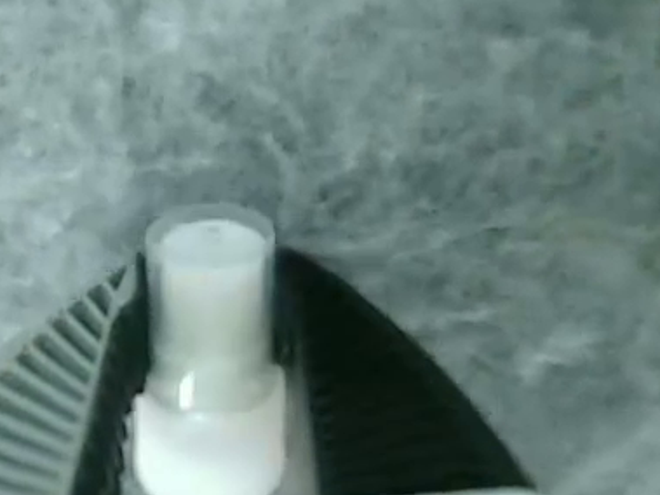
Pixel [387, 333]: less than 27 cm from camera?
Yes.
Pixel [323, 494]: less than 3.4 cm from camera?
No.
Pixel [484, 4]: less than 22 cm from camera?
Yes.
Pixel [152, 173]: less than 5 cm from camera?
No.
Pixel [44, 335]: less than 20 cm from camera?
Yes.
Pixel [655, 271]: less than 28 cm from camera?
Yes.
